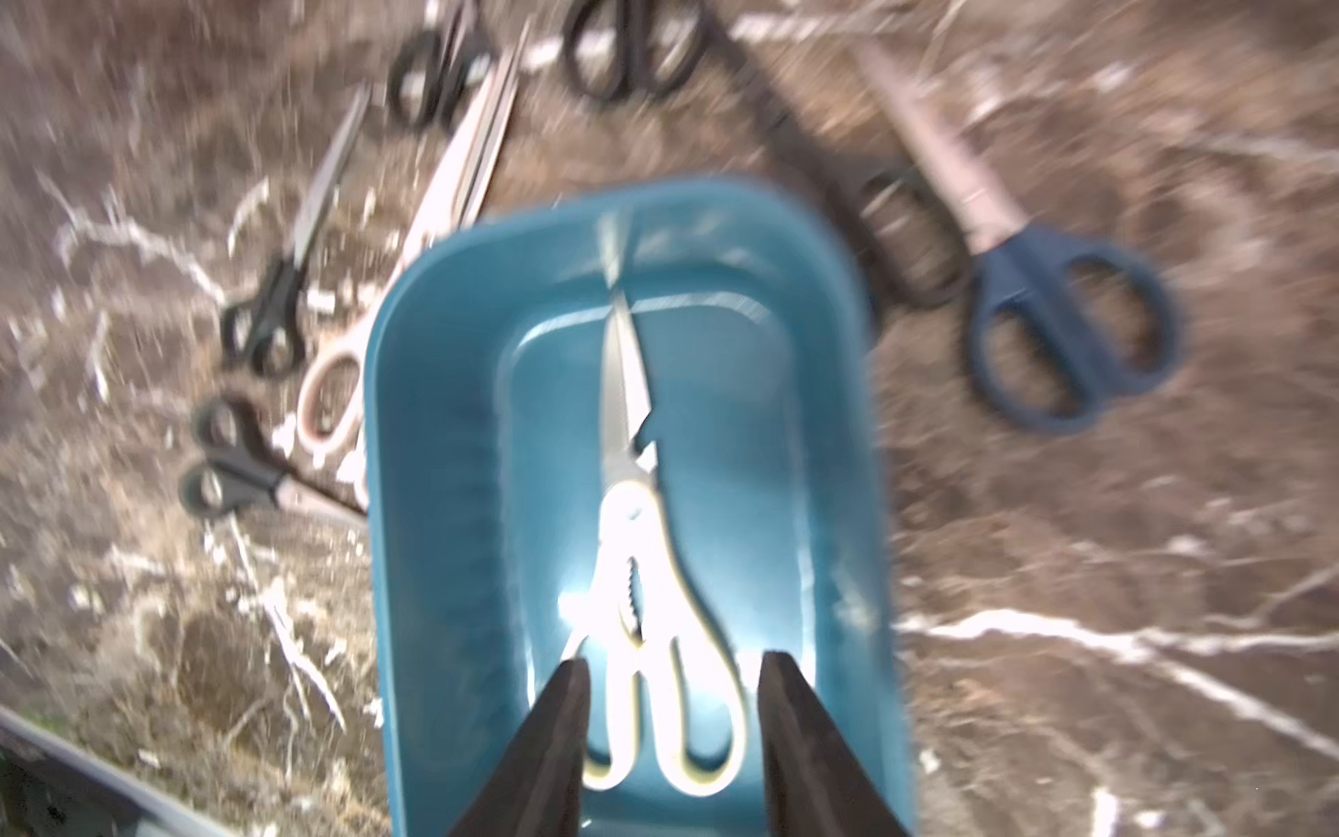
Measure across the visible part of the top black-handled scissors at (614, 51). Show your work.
Physical size ≈ 6.9 cm
Opposite edges: (560, 51), (704, 51)
Size in the image = 704 - 560 = 144 px
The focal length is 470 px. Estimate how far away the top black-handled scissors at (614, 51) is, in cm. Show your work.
Depth = focal length × physical size / size in the image = 470 × 6.9 / 144 = 22.5 cm
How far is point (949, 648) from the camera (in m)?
0.18
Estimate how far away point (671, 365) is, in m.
0.21
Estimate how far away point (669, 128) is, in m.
0.21
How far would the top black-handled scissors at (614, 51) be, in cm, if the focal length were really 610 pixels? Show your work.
Depth = focal length × physical size / size in the image = 610 × 6.9 / 144 = 29.2 cm
